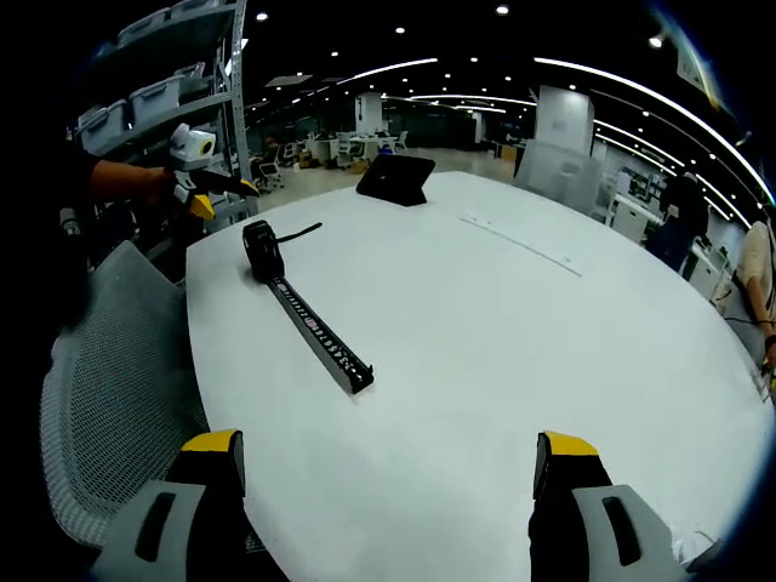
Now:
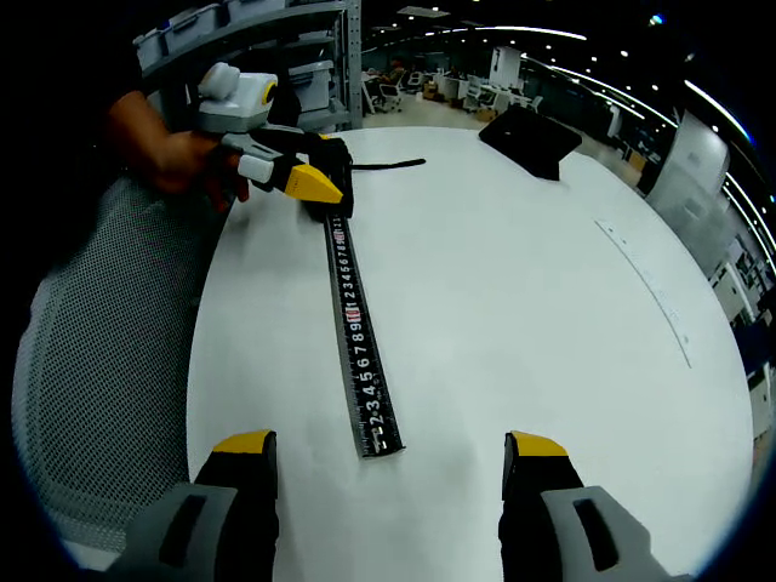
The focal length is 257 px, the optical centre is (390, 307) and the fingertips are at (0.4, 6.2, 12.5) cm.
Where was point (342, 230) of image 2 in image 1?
[283, 284]
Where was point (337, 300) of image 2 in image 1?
[305, 328]
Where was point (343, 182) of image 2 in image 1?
[274, 251]
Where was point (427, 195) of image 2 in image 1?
[332, 251]
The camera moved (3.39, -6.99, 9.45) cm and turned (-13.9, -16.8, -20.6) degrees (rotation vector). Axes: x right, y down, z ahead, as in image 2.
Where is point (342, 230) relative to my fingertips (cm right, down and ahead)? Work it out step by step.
Match in image 1: (283, 284)
Lens distortion: too large to triangulate
Depth ≈ 24.2 cm
Right of the camera ≈ -4.7 cm
Down from the camera ≈ -7.5 cm
From the fingertips = (right, down, depth) - fingertips = (-4.7, -7.5, 24.2) - (0.4, 6.2, 12.5) = (-5.1, -13.7, 11.7) cm
If I closed now, would that point be between the fingertips? no
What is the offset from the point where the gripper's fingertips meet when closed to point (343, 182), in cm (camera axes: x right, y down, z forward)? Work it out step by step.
Match in image 1: (274, 251)
Lens distortion: too large to triangulate
Depth ≈ 24.9 cm
Right of the camera ≈ -5.0 cm
Down from the camera ≈ -13.3 cm
From the fingertips = (right, down, depth) - fingertips = (-5.0, -13.3, 24.9) - (0.4, 6.2, 12.5) = (-5.4, -19.5, 12.4) cm
If I closed now, would that point be between the fingertips? no
